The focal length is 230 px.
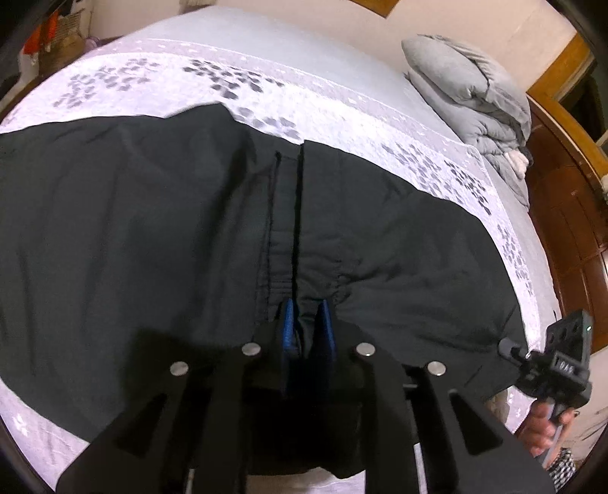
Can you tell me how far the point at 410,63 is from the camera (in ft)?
2.932

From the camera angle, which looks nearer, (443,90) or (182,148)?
(182,148)

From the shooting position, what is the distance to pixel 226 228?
135mm

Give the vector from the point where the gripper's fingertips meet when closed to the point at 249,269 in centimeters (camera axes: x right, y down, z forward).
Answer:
(-3.3, -2.3, 0.3)

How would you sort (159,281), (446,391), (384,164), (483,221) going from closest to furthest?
(446,391)
(159,281)
(384,164)
(483,221)

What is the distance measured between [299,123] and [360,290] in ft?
0.786

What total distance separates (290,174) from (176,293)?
0.391 feet

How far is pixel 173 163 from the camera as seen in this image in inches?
5.01

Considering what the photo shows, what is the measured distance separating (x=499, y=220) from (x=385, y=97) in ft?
1.604

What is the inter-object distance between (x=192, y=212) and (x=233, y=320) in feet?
0.217

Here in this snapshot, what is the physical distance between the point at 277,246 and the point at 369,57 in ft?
4.333

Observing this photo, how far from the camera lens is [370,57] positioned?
35.74 inches

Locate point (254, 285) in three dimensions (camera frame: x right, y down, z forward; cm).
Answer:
(-2.9, 2.0, 13.2)

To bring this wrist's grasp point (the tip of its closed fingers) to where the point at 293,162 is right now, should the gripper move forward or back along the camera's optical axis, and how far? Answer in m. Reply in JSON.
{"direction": "forward", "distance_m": 0.050}

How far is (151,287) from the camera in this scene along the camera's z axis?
0.324 feet

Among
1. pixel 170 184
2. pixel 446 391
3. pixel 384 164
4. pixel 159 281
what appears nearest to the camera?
pixel 446 391

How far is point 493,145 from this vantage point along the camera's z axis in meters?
0.750

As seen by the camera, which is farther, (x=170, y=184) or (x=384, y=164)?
(x=384, y=164)

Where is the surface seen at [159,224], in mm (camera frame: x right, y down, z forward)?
(-81, -14, 111)

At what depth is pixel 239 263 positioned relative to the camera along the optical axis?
0.434 ft

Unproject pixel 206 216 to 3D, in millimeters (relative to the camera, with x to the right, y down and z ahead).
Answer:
(-59, -20, 129)

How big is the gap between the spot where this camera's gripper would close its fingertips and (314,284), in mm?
17

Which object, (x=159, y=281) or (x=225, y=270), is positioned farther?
(x=225, y=270)

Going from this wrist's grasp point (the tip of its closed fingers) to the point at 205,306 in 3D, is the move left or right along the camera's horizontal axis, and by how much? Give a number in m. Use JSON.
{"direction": "left", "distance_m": 0.053}

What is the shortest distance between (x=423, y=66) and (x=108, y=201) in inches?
51.99

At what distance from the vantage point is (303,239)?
0.145 meters

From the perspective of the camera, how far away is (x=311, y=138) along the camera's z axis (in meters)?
0.273
